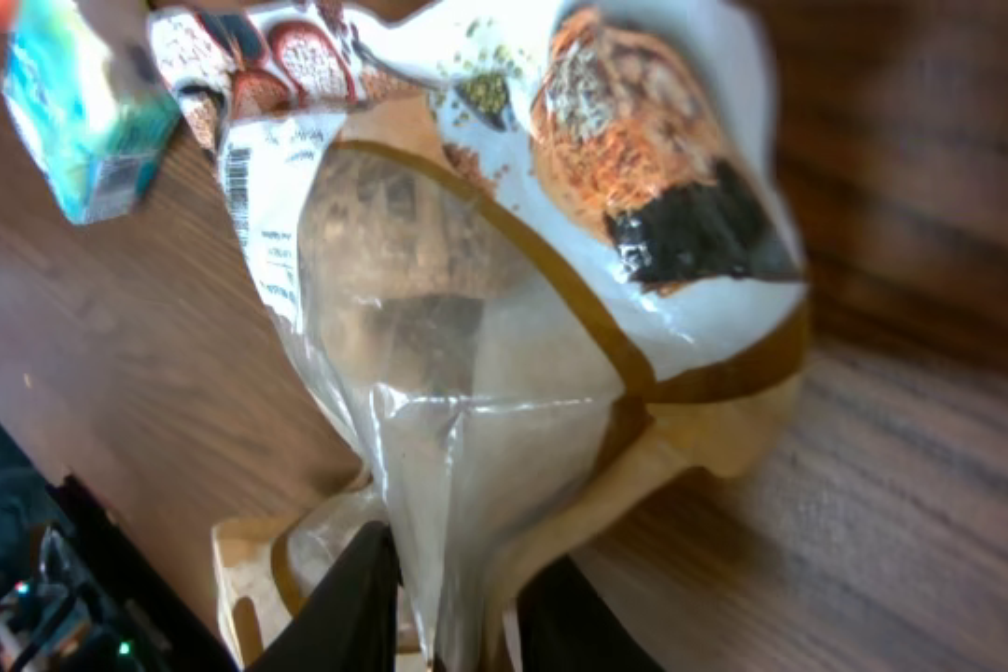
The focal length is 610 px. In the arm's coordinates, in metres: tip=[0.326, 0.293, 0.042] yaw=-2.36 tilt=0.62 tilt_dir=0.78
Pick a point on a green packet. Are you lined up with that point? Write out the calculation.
Green packet: pixel (94, 112)
Spot straight below the gripper: (607, 417)
Error right in the image ≈ -0.147 m
Error up in the image ≈ 0.057 m
Image right, in the arm's axes = (cos(yaw), sin(yaw)) = (cos(-2.36), sin(-2.36)) = (-0.710, -0.704)
Image up, in the arm's axes = (-sin(yaw), cos(yaw)) = (0.704, -0.710)
Move = error right × image right + error up × image up = -0.147 × (-0.710, -0.704) + 0.057 × (0.704, -0.710) = (0.144, 0.063) m
New position = tip + move = (0.326, 0.293) + (0.144, 0.063) = (0.470, 0.356) m
Distance to move = √(0.144² + 0.063²) = 0.157 m
Lined up (within 0.02 m)? 0.157 ≥ 0.02, so no
